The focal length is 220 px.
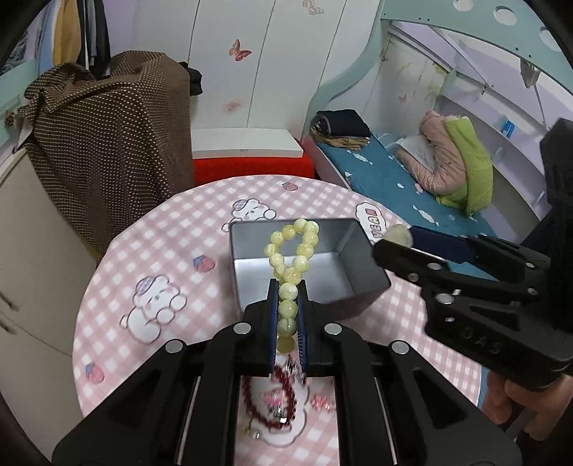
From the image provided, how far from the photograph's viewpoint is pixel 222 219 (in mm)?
294

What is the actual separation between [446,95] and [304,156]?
4.700 ft

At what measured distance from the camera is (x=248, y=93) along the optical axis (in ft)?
3.551

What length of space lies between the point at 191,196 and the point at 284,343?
27.4cm

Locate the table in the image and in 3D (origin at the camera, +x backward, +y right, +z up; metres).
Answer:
(150, 251), at (-0.234, -0.169, -0.026)

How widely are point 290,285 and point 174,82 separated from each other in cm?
77.7

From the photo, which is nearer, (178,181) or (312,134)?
(178,181)

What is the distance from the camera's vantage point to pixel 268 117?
1239mm

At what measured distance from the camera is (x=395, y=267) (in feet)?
0.379

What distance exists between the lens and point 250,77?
1009 mm

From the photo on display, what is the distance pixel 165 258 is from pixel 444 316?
266 millimetres

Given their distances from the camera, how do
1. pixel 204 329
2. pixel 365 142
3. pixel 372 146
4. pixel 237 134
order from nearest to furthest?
pixel 204 329
pixel 237 134
pixel 365 142
pixel 372 146

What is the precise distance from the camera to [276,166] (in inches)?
44.30

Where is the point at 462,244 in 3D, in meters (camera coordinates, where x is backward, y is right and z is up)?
(-0.120, 0.124, -0.010)

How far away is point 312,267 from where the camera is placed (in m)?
0.262

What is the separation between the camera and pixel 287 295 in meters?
0.108

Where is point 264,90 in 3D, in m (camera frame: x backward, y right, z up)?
(-1.095, -0.130, 0.817)

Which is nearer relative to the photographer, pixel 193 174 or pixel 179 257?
pixel 179 257
